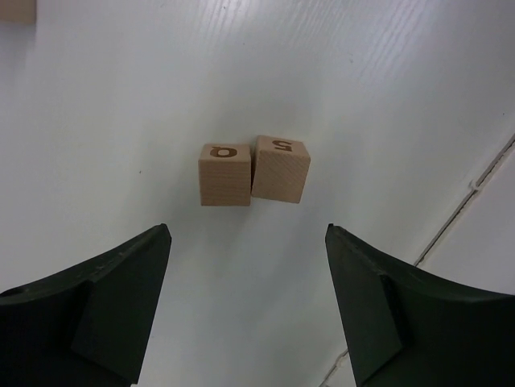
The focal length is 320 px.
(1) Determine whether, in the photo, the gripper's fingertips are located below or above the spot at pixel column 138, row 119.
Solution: below
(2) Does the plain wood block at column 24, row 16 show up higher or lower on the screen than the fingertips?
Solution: higher
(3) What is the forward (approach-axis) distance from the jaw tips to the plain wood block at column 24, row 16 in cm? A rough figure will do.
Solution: 10
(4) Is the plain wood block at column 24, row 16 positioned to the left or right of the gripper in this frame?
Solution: left
